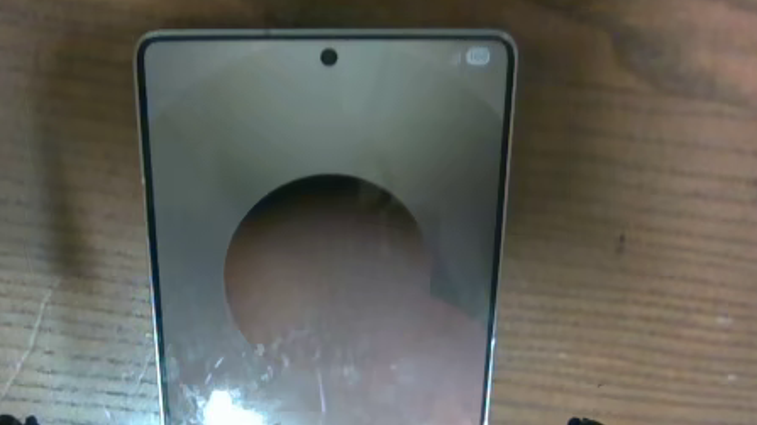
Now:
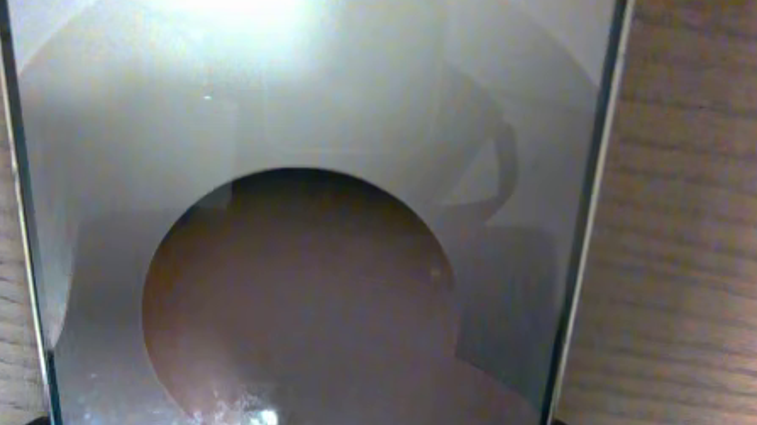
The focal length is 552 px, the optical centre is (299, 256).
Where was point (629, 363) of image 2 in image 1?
[534, 299]
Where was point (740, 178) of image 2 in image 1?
[588, 172]
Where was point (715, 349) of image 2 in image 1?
[587, 286]
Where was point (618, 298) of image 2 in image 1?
[523, 255]
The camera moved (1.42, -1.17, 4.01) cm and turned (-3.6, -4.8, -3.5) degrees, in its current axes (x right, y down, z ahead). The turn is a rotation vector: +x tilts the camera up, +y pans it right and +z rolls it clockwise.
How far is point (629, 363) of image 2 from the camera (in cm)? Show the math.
In image 1: (534, 299)
Lens distortion: small
Corrected for the turn = (534, 299) rotated by (3.6, 4.8, 3.5) degrees = (588, 281)
Shift in y = 281 - 363 = -82 px
Pixels from centre = 281 - 256 = 25 px
Depth = (focal length * move down - pixels from centre * move ahead) / shift = (552 * (-1.17) - 25 * 4.01) / (-82) = (-645.84 - 100.25) / (-82) = -746.09 / (-82) = 9.1 cm
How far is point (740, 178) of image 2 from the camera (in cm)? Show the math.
In image 1: (588, 172)
Lens distortion: small
Corrected for the turn = (588, 172) rotated by (3.6, 4.8, 3.5) degrees = (659, 151)
Shift in x = 659 - 740 = -81 px
Pixels from centre = 659 - 299 = 360 px
Depth = (focal length * move right - pixels from centre * move ahead) / shift = (552 * 1.42 - 360 * 4.01) / (-81) = (783.84 - 1443.6) / (-81) = -659.76 / (-81) = 8.1 cm
